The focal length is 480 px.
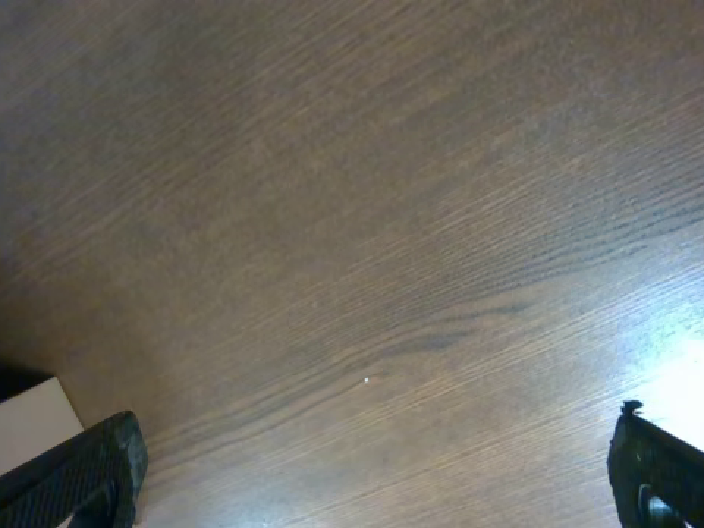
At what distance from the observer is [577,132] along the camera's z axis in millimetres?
261

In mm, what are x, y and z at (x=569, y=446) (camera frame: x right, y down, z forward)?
(139, 117, 295)

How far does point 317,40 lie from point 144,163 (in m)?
0.137

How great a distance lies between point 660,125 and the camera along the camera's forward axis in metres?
0.251

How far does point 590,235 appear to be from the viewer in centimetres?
27.0

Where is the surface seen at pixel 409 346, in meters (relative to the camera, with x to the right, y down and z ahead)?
(0.038, 0.053, 0.304)

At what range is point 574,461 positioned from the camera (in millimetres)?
297

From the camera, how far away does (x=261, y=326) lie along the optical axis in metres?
0.321

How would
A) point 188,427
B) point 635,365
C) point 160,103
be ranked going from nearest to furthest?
1. point 635,365
2. point 160,103
3. point 188,427

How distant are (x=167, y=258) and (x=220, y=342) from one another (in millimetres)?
66

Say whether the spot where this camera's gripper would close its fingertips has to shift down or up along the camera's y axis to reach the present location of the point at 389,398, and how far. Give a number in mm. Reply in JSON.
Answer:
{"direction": "down", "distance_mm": 54}

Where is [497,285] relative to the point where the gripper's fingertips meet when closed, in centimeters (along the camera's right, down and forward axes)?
(8.4, -2.2, 19.1)

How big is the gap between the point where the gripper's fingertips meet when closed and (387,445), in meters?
0.242

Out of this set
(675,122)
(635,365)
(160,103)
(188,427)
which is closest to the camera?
(675,122)

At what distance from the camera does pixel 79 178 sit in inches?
12.89

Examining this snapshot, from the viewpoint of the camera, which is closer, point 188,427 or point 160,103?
point 160,103

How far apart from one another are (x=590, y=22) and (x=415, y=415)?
25.5 cm

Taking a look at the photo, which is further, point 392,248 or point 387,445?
point 387,445

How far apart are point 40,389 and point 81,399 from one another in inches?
1.08

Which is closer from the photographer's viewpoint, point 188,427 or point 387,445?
point 387,445

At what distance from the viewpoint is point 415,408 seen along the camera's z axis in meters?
0.311

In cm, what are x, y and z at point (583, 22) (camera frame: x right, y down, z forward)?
(12.6, -13.1, 25.0)

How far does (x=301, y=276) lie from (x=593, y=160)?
0.617 feet

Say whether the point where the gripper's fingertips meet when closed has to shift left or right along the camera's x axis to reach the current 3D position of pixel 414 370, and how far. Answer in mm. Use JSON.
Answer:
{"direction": "right", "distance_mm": 36}

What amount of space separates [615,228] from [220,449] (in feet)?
0.988

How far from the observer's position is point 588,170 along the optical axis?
263 mm

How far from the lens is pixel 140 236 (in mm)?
327
